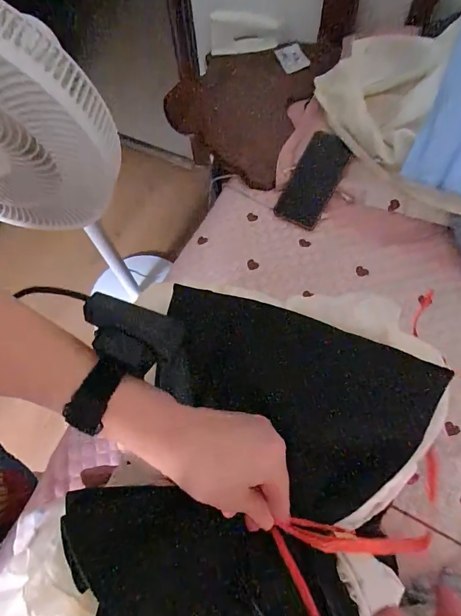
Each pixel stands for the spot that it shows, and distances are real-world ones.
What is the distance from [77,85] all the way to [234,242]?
0.309m

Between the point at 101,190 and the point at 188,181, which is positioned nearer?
the point at 101,190

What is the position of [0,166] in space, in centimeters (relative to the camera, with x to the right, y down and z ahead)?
(-31.3, -19.1, 50.0)

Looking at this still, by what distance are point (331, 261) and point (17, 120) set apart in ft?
1.527

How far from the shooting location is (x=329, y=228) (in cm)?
62.0

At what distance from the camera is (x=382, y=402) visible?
31.5cm

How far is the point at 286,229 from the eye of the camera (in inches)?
24.64

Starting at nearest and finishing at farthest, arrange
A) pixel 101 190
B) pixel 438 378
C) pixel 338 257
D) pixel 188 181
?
pixel 438 378 → pixel 101 190 → pixel 338 257 → pixel 188 181

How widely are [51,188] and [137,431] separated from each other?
1.414 ft

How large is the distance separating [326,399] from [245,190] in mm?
447

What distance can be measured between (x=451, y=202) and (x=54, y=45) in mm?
587

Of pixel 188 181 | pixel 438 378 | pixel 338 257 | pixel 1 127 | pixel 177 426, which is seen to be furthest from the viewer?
pixel 188 181

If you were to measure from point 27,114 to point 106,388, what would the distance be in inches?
13.71

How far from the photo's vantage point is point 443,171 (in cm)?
54.8

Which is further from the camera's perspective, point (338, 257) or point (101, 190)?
point (338, 257)

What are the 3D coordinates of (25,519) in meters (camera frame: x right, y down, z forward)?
(-0.207, 0.214, 0.372)

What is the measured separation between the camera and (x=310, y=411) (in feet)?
1.075

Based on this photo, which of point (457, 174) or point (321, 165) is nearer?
point (457, 174)

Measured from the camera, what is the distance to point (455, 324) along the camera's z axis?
0.568m

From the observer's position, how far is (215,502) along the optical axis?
25.5cm

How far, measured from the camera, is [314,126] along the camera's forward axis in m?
0.649

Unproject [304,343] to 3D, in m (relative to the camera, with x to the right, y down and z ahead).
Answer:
(0.069, 0.033, 0.340)

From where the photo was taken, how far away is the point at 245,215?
0.640 m
